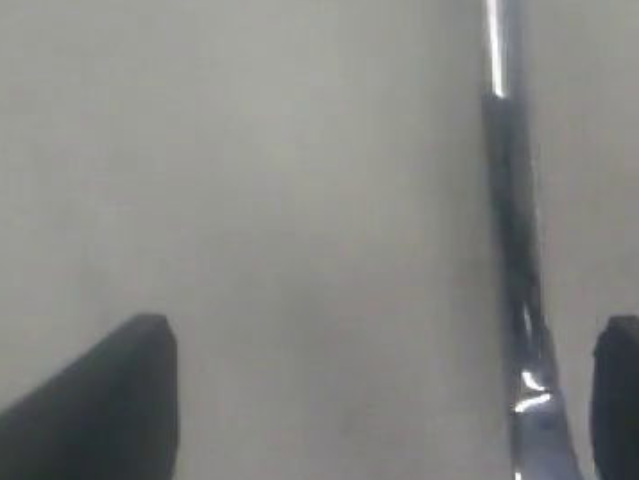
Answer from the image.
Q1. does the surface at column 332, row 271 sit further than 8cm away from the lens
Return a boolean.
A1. true

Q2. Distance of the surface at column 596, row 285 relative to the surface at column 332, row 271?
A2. Straight line: 5.8cm.

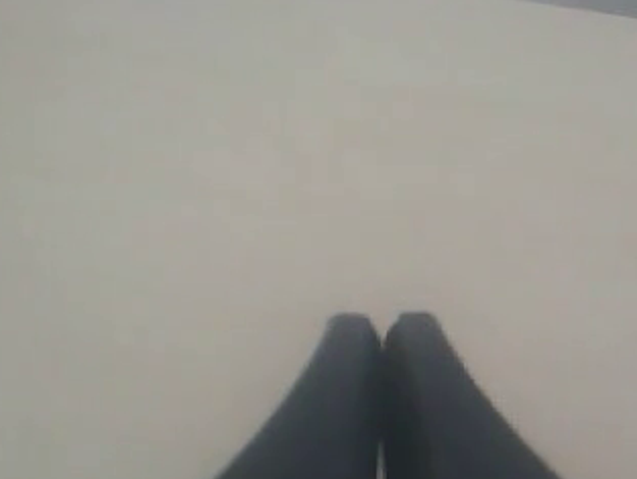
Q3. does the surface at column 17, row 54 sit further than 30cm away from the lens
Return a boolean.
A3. true

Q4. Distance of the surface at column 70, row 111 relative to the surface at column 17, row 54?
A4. Straight line: 6.5cm.

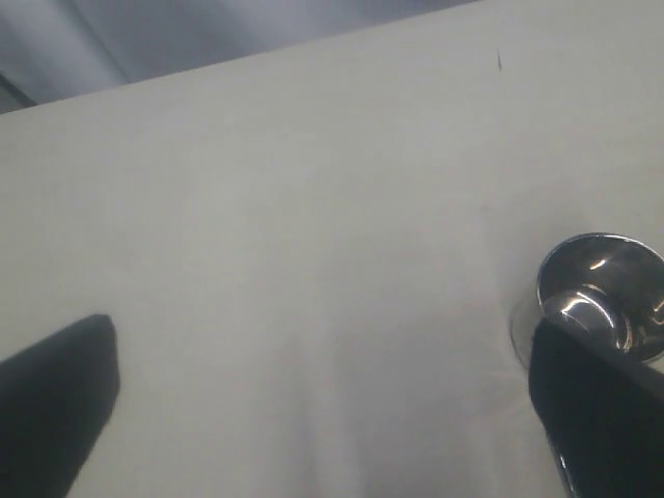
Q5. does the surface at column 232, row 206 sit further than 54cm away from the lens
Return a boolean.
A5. false

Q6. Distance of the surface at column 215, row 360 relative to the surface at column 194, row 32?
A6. Straight line: 54.3cm.

